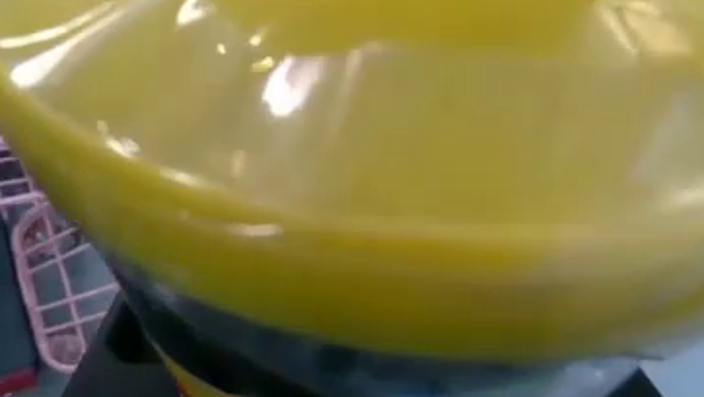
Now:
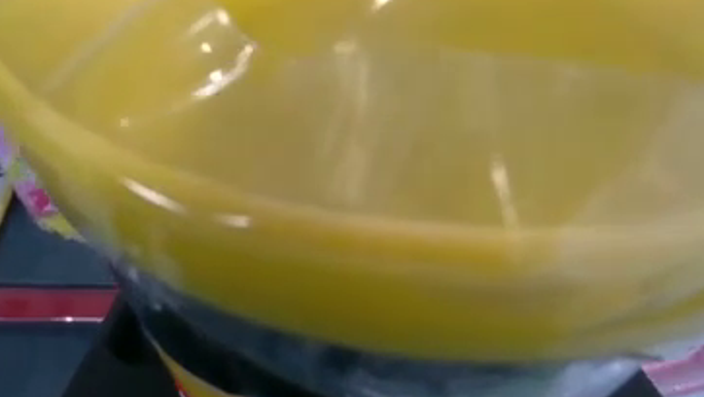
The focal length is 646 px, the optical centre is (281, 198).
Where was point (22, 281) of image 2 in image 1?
out of view
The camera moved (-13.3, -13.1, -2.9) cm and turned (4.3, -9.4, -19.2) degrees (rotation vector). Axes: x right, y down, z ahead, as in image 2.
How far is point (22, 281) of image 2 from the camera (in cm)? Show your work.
Same point in image 1: out of view, so can't triangulate
Depth: about 69.5 cm
